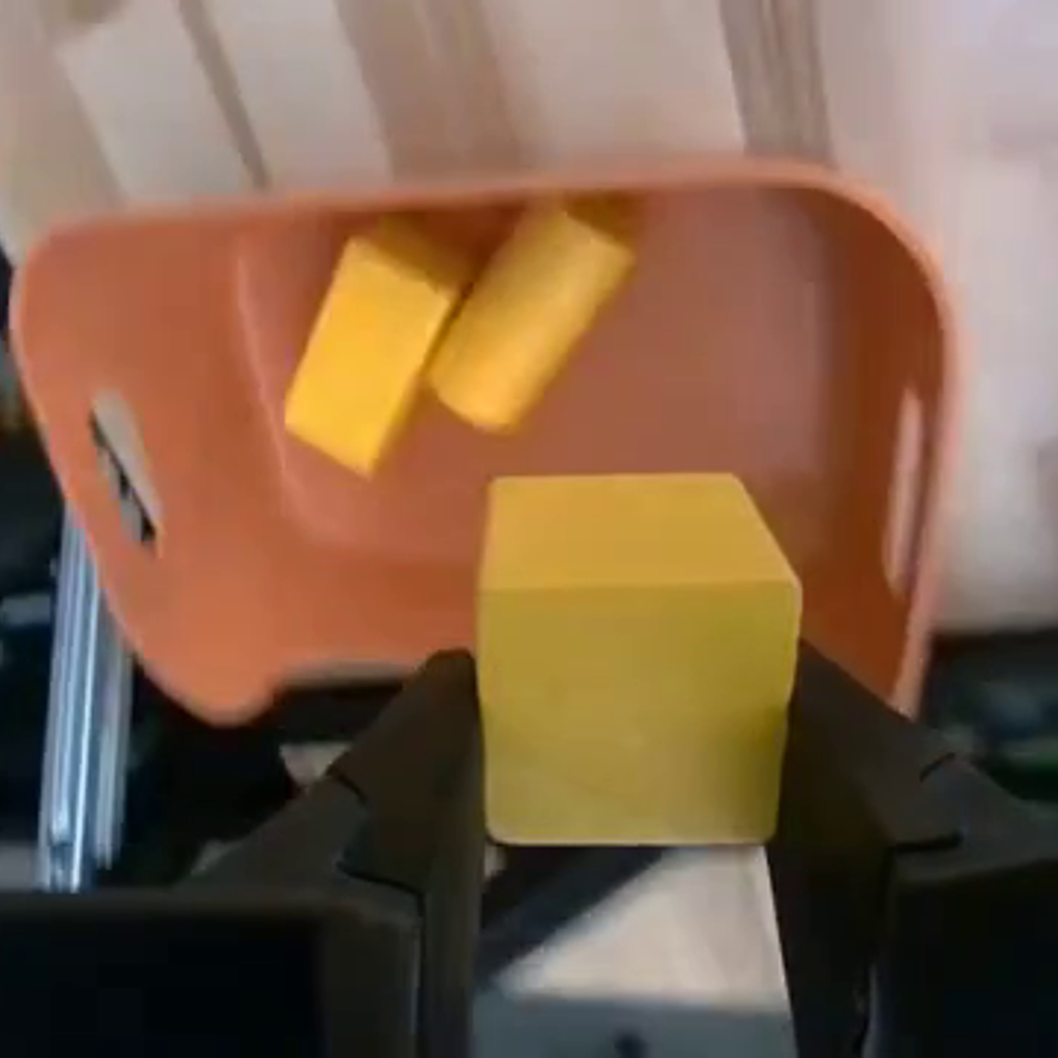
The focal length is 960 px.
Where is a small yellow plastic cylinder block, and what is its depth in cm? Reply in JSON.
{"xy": [553, 274], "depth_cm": 23.3}
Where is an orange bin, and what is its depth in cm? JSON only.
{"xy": [756, 368], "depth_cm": 25.4}
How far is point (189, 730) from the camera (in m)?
0.34
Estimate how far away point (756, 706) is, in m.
0.09
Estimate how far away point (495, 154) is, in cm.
24.5
